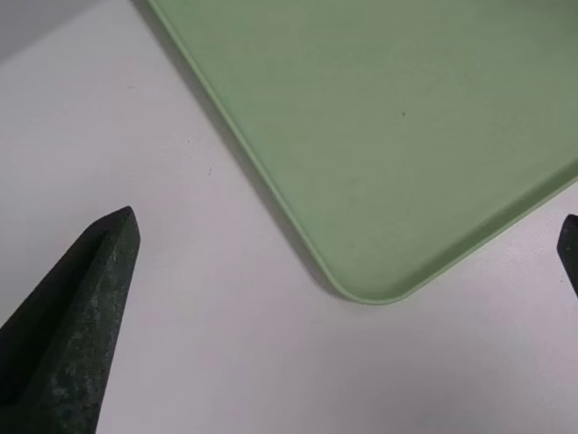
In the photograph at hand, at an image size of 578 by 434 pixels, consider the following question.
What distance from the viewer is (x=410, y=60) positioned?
327 mm

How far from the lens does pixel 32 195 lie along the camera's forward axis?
0.312m

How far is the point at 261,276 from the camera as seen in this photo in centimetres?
32.2

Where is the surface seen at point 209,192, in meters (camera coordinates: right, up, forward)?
(-0.044, 0.013, 0.320)

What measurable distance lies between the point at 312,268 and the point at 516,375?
0.142 meters

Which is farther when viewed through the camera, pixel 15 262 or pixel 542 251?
pixel 542 251

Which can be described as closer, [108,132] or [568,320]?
[108,132]

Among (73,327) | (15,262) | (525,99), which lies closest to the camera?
(73,327)

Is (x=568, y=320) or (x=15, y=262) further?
(x=568, y=320)

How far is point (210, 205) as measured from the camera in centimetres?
32.0

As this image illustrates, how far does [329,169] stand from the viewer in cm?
32.3

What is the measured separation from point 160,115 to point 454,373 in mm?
227

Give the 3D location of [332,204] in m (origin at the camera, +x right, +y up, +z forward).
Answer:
(0.025, 0.007, 0.323)

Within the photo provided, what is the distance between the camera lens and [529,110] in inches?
13.11

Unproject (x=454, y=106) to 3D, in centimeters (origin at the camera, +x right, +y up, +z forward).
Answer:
(9.7, 6.3, 32.9)

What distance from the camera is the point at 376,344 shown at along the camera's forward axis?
32.8 cm

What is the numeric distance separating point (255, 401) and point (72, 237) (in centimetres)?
13.8

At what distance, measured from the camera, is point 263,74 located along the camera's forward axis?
320mm

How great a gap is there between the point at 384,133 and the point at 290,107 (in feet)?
0.182

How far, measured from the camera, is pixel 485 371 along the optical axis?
1.094 feet

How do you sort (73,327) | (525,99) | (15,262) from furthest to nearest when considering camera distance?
(525,99) → (15,262) → (73,327)

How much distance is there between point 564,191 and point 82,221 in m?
0.282

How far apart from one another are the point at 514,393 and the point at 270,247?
6.85 inches
